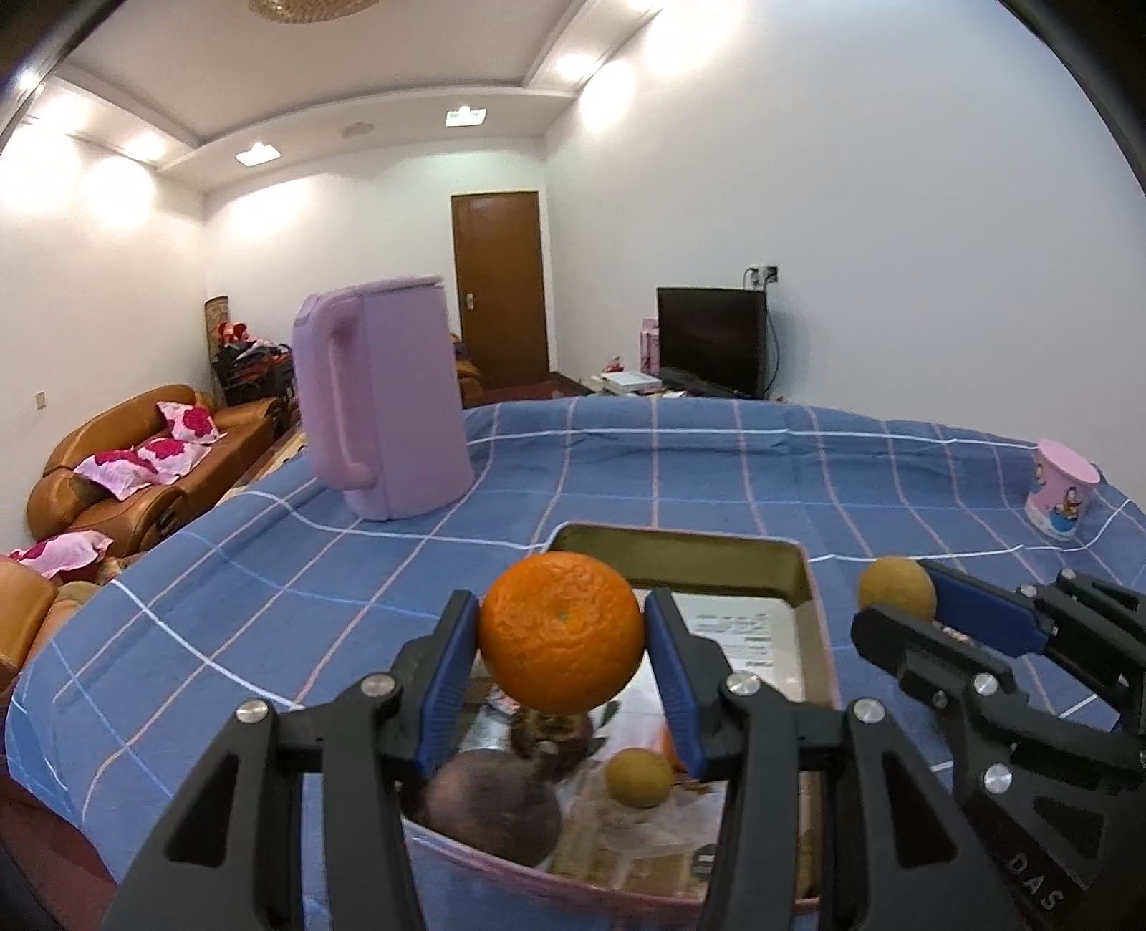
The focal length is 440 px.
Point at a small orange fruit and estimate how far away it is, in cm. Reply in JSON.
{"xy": [563, 625], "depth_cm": 10.3}
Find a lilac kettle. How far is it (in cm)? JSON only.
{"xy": [376, 373], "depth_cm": 33.2}
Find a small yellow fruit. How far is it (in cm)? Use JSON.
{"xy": [638, 777], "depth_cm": 13.6}
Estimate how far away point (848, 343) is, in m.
1.192
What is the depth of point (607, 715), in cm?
18.7
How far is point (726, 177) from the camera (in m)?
1.484
